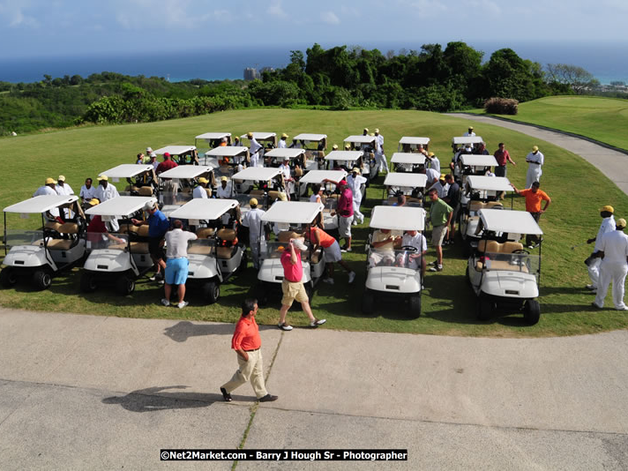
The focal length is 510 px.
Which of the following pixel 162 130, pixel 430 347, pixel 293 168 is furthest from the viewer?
pixel 162 130

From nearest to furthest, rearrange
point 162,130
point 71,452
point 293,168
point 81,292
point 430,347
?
1. point 71,452
2. point 430,347
3. point 81,292
4. point 293,168
5. point 162,130

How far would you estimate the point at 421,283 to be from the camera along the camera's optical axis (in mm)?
9481

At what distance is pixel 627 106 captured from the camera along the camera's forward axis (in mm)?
42298

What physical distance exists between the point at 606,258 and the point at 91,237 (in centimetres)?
1015

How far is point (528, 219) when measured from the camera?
10164 mm

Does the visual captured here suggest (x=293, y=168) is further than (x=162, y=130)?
No

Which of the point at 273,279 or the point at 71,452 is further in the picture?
the point at 273,279

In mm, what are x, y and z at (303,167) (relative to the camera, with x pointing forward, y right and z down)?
(17876, -352, -2382)

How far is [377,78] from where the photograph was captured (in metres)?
65.7

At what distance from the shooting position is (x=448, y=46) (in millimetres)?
62470

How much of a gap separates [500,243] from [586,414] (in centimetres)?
393

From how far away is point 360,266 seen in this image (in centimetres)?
1194

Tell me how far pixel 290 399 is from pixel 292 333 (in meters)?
1.86

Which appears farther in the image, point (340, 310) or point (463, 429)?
point (340, 310)

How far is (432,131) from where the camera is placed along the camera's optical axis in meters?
30.0

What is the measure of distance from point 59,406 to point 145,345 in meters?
1.77

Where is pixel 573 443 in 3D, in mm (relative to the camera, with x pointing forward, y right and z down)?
(6326, 3206, 2563)

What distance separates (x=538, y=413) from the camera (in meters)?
6.87

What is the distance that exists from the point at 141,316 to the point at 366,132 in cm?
1371

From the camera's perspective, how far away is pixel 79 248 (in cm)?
1150

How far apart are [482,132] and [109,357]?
1010 inches

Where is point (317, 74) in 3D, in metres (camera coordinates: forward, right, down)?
(64.50, 0.50, -20.24)
